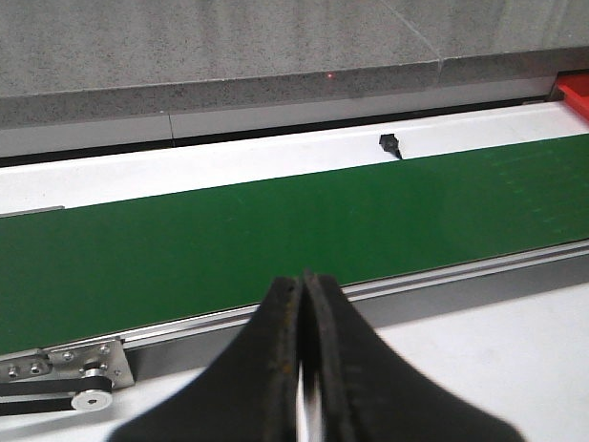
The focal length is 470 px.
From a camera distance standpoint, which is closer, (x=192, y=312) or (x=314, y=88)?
(x=192, y=312)

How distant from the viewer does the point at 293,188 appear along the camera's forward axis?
471mm

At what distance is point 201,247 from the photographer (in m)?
0.414

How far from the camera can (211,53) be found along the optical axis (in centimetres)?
62.9

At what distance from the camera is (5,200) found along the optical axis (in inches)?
21.81

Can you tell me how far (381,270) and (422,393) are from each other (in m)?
0.334

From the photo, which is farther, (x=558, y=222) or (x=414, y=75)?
(x=414, y=75)

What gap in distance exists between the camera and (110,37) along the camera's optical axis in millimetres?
662

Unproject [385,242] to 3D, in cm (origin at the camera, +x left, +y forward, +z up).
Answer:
(-8.1, 42.1, -1.9)

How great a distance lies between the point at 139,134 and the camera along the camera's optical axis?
2.035 ft

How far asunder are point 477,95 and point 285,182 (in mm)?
396

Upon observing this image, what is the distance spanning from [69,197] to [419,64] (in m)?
0.477

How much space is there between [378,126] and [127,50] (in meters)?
0.366

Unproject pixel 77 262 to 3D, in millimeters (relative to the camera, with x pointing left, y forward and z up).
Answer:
(182, 400, -34)

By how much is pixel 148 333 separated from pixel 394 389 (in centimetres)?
32.2

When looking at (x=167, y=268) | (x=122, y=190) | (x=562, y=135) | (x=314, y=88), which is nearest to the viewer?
(x=167, y=268)

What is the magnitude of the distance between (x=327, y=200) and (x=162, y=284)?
0.569 ft

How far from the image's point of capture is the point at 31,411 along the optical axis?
0.349m

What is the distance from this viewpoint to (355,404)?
0.218 ft

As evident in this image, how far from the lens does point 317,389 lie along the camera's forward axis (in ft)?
0.300

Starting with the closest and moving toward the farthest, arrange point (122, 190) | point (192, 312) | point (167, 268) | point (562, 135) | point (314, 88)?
point (192, 312), point (167, 268), point (122, 190), point (314, 88), point (562, 135)

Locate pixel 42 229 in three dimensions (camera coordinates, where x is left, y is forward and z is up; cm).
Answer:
(22.6, 42.6, -0.7)
